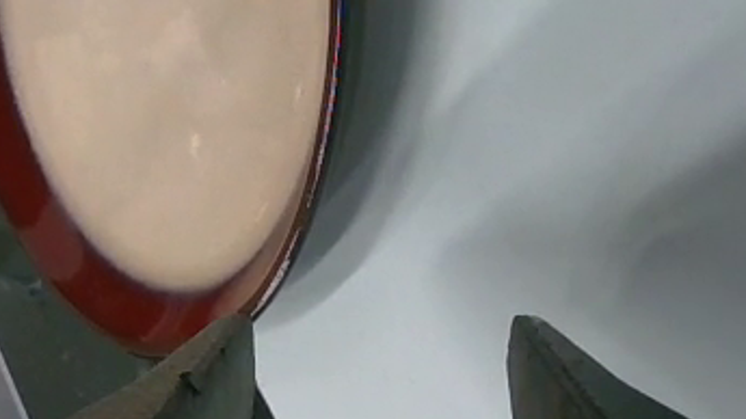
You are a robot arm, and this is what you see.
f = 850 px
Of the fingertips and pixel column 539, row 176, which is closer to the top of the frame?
Pixel column 539, row 176 is closer to the top edge than the fingertips.
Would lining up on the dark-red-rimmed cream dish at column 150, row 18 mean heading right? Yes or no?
No
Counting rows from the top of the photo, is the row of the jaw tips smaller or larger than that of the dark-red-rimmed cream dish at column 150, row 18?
The row number is larger for the jaw tips.
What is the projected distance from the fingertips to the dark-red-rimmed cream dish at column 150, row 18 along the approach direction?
Roughly 112 millimeters ahead of the tips.
